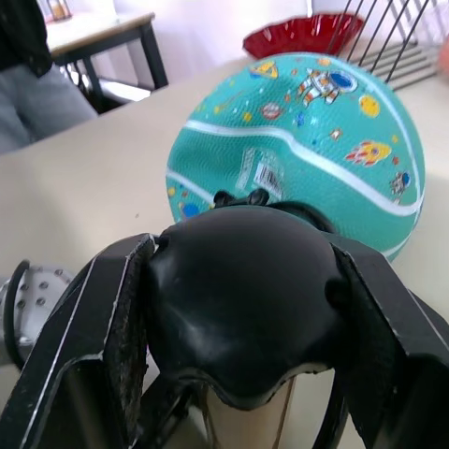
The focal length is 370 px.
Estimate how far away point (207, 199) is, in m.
0.242
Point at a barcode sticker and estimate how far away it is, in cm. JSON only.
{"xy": [267, 178], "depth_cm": 21.0}
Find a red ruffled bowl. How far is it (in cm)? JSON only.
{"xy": [309, 35], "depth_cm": 79.3}
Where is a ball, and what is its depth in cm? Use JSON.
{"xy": [302, 126], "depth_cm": 18.5}
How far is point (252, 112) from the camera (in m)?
0.205
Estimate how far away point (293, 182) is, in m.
0.188
